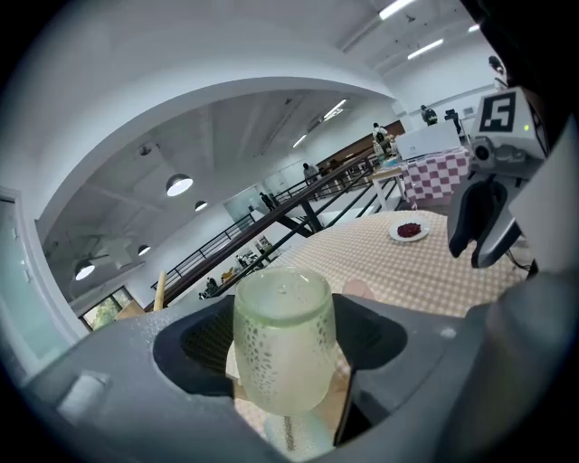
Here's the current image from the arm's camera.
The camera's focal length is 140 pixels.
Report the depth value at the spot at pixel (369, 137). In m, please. approximately 4.510 m
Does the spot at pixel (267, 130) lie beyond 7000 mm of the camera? no
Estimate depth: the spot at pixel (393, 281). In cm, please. approximately 29.7 cm
